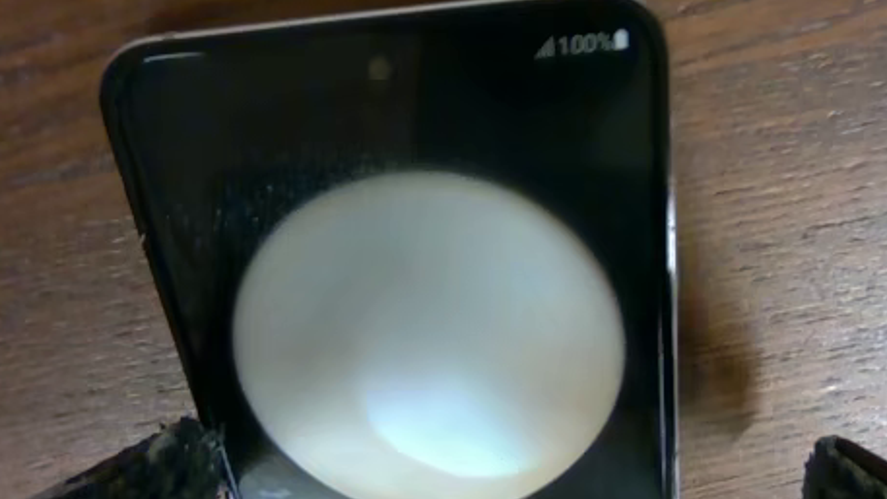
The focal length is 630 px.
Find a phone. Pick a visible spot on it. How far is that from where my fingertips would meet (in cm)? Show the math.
Where the fingertips would meet: at (516, 467), depth ≈ 9.5 cm
Phone: at (497, 94), depth ≈ 7.9 cm
Ahead = object depth − fingertip depth = 7.9 − 9.5 = -1.6 cm
Right of the fingertips ≈ -0.2 cm
Down from the fingertips ≈ -5.3 cm
Straight-line distance = √(ahead² + right² + down²) = √((-1.6)² + (-0.2)² + (-5.3)²) = 5.5 cm
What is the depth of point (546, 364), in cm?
8.9
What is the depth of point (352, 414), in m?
0.090
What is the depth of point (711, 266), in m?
0.100
